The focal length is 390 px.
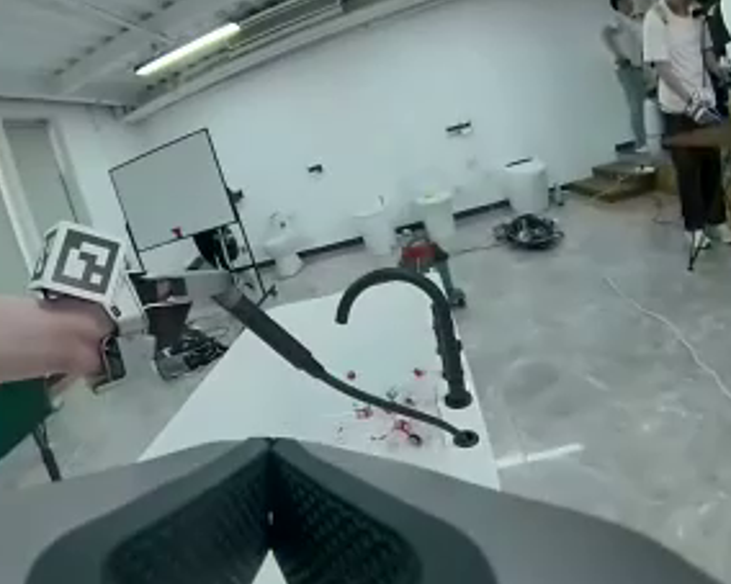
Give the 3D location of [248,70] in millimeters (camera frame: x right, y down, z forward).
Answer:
(-1396, -2795, 4249)

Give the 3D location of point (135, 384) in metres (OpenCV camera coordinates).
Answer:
(-1.744, 0.764, 2.647)

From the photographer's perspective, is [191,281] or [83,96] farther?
[83,96]

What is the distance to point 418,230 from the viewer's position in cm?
476.9

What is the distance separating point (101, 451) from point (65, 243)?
7.424ft

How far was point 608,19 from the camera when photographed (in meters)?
3.788

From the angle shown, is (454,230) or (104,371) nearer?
(104,371)

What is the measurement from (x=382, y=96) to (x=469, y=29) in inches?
52.11

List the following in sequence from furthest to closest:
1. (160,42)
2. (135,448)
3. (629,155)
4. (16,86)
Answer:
1. (629,155)
2. (160,42)
3. (16,86)
4. (135,448)

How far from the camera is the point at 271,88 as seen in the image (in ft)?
14.212

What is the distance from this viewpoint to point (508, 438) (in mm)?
1427

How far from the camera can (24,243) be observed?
2782 mm

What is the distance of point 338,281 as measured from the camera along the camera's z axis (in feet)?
12.556

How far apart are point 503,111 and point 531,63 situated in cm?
68.4

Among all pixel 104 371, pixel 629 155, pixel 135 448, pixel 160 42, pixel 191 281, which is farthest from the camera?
pixel 629 155

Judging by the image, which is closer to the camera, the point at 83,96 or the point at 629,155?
the point at 83,96

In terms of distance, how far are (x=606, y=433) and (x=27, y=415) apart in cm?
330.5

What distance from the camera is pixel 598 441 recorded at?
127.7 cm

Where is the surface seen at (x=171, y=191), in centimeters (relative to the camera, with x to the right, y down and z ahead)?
(-186.5, -96.4, 335.2)

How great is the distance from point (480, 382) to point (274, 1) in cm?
407.5

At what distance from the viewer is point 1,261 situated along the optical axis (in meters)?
2.557

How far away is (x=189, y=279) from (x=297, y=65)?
15.649 ft

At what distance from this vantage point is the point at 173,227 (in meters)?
3.507
